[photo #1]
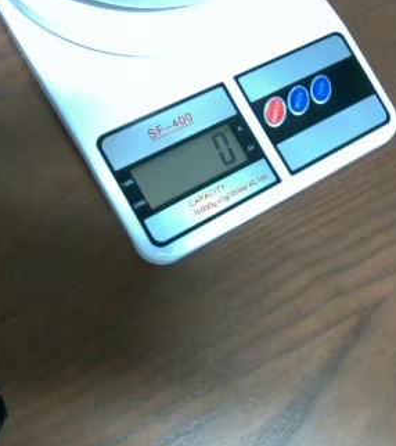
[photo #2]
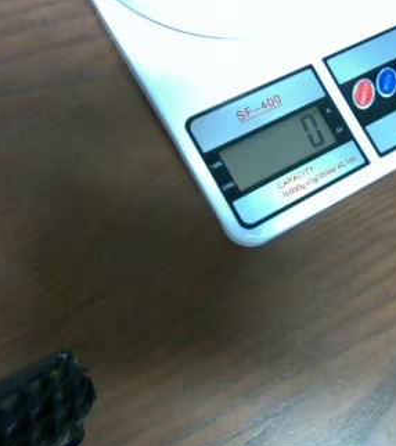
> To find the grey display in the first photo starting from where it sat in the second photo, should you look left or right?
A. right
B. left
B.
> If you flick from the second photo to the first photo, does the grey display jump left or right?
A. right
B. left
B.
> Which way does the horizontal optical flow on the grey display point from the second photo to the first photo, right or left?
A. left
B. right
A.
